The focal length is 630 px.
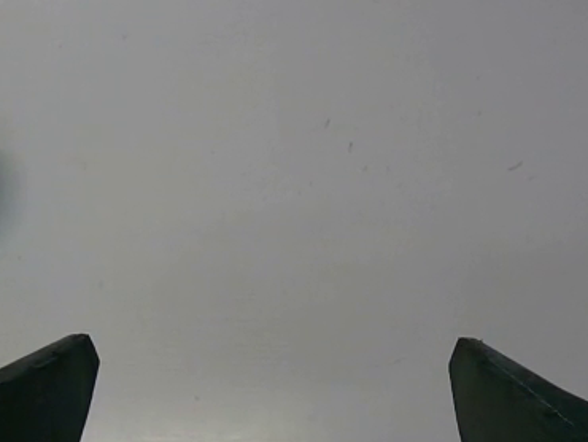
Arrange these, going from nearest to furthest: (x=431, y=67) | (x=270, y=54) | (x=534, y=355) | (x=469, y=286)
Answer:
(x=534, y=355), (x=469, y=286), (x=431, y=67), (x=270, y=54)

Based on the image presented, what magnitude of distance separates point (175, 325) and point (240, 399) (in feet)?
0.303

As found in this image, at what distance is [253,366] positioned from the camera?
1.681 ft

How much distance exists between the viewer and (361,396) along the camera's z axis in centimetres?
48.3

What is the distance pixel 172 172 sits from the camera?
0.620 metres

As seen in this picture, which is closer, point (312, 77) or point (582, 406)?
point (582, 406)

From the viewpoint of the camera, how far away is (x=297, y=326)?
52.0cm

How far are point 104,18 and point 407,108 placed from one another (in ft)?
1.250

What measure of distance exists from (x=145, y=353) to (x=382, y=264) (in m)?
0.219

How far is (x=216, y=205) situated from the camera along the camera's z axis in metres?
0.592

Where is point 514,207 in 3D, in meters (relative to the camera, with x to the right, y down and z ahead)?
(0.186, -0.011, 0.530)

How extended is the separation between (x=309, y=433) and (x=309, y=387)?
37 millimetres

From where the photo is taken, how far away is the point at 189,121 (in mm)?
644

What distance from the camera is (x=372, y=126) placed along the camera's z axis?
1.958 ft

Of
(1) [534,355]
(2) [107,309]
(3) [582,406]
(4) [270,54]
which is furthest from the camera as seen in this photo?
(4) [270,54]

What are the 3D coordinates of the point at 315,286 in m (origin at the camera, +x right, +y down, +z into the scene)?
(0.018, 0.057, 0.533)

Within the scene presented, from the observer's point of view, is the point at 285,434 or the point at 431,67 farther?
the point at 431,67

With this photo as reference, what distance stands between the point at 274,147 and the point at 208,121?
0.079 metres

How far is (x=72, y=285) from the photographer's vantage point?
585 millimetres

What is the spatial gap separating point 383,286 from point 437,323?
54mm

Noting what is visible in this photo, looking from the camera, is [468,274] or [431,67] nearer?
[468,274]

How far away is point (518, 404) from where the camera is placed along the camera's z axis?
0.102m

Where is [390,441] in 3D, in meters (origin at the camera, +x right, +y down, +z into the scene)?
(0.073, 0.168, 0.463)
